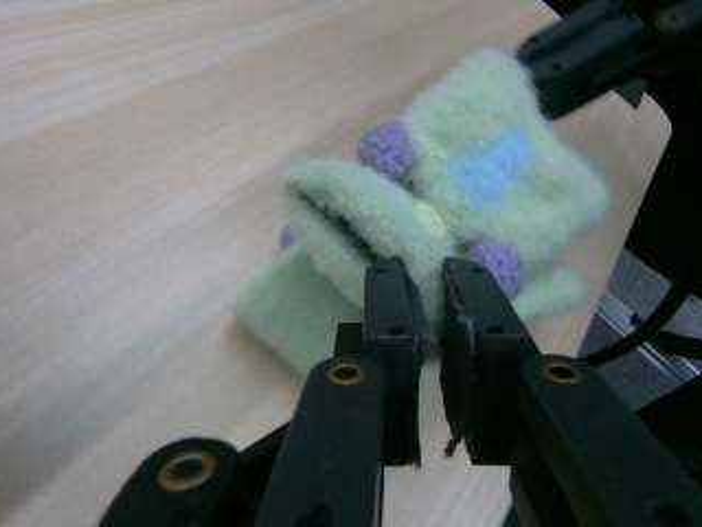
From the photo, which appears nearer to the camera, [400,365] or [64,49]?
[400,365]

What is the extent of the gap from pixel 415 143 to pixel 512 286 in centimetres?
4.6

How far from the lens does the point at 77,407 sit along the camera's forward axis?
0.407ft

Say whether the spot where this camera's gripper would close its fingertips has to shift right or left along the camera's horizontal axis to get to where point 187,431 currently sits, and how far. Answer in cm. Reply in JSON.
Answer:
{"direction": "left", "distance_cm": 6.1}

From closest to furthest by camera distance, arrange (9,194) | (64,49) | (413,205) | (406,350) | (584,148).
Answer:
(406,350) < (413,205) < (9,194) < (64,49) < (584,148)

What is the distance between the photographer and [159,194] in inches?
6.34

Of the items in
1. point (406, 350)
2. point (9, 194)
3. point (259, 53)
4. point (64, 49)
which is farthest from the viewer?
point (259, 53)

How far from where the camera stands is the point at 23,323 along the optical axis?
0.129 metres

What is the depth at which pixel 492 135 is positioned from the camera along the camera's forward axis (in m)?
0.136

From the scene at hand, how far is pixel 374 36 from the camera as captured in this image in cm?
25.1

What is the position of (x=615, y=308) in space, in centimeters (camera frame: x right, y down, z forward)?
(72.3, 12.3, 124.5)

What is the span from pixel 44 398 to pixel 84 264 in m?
0.038

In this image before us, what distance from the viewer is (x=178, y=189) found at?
0.165 meters

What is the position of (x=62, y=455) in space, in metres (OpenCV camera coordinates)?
(-0.069, 0.046, 0.118)

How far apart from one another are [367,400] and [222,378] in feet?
0.282

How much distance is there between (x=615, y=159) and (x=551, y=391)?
27.6 cm

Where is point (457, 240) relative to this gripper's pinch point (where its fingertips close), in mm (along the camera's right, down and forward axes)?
(10, -14, 10)

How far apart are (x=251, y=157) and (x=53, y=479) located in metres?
0.117

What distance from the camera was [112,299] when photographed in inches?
5.51

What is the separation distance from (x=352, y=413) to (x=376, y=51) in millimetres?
224

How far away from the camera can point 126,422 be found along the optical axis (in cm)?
12.6

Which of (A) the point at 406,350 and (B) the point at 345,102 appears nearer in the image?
(A) the point at 406,350

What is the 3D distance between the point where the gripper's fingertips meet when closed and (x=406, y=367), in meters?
0.040

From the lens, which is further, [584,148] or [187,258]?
[584,148]

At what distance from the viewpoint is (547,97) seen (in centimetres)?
16.1

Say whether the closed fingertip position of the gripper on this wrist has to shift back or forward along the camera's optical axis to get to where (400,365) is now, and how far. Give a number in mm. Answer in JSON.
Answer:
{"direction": "back", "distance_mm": 37}

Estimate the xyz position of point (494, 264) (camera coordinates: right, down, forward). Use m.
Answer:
(0.036, 0.000, 0.116)
